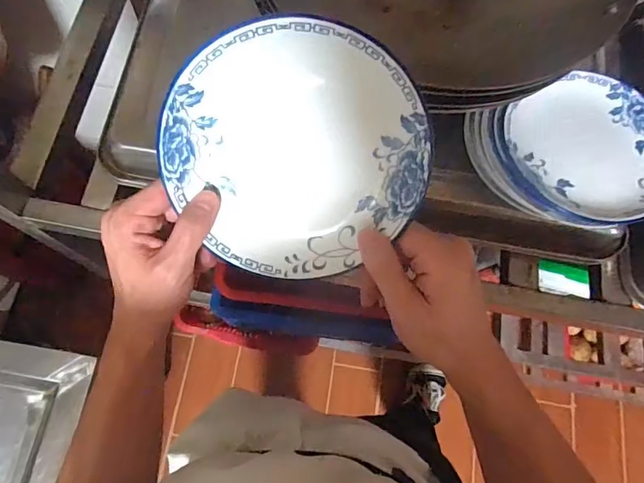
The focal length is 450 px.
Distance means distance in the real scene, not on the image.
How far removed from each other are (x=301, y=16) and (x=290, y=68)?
0.030 m

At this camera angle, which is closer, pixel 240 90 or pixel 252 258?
pixel 240 90

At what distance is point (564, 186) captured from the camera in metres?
0.422

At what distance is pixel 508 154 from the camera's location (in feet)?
1.387

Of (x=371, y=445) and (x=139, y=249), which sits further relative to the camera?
(x=371, y=445)

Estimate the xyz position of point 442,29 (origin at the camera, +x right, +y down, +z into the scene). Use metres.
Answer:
(0.124, -0.220, 0.467)

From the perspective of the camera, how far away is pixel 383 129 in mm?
278

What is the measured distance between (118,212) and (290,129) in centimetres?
12.2

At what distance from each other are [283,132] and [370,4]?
10.67 inches

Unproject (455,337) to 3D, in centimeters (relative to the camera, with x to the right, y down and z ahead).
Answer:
(8.5, 6.2, 30.0)

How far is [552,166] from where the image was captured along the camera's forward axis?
42.8 cm

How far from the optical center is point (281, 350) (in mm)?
1342

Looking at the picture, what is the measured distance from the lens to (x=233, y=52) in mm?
247

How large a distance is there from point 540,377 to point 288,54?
1.418 metres

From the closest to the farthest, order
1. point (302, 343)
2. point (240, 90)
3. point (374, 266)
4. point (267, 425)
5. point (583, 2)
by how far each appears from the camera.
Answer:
point (240, 90), point (374, 266), point (583, 2), point (267, 425), point (302, 343)

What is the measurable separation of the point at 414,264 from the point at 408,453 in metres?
0.359

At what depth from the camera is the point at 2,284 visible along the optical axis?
4.151 ft

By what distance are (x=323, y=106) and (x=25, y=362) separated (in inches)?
24.96

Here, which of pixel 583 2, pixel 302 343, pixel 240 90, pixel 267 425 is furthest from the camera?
pixel 302 343

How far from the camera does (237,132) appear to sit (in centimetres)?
28.4

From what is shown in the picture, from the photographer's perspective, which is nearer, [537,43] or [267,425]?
[537,43]

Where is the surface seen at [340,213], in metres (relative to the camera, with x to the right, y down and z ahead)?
(0.012, -0.019, 0.309)

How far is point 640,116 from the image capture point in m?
0.446
